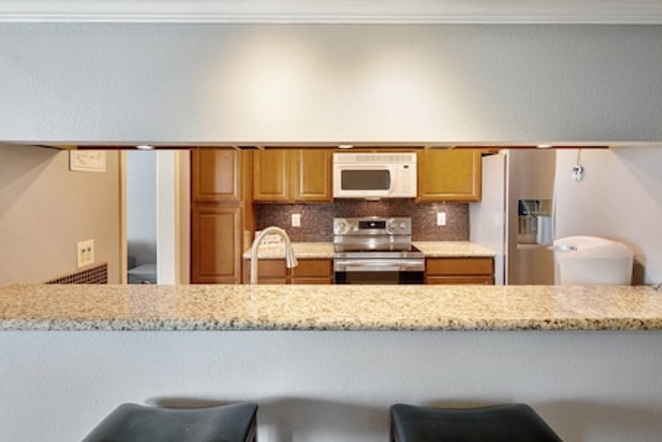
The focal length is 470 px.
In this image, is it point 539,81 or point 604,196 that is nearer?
point 539,81

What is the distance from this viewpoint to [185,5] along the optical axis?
1.53 meters

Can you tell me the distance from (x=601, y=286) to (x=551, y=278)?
141 centimetres

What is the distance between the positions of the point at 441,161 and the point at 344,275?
127cm

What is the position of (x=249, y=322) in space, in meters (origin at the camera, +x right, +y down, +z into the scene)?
(-0.23, 0.29, 1.37)

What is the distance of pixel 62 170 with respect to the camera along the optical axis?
6.70ft

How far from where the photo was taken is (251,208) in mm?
4053

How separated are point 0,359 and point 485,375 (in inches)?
62.9

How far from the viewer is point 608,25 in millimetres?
1615

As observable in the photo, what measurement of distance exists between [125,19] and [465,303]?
150cm

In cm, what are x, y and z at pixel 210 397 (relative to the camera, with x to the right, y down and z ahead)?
(-40, 58, 158)

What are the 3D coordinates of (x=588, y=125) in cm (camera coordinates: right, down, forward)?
(90, -34, 163)

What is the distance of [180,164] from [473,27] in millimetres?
2692

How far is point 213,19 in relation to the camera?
62.5 inches

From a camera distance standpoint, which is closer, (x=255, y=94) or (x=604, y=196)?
(x=255, y=94)

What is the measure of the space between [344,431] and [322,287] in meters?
0.49

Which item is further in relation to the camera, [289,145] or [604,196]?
[604,196]

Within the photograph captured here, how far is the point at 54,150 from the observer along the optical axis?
6.56ft

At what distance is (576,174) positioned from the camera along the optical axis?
245 centimetres

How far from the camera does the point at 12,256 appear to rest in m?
1.80

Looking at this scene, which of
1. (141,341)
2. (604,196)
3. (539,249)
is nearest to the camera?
(141,341)

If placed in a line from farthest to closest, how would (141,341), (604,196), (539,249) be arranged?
1. (539,249)
2. (604,196)
3. (141,341)

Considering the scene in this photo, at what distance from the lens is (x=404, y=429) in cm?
133
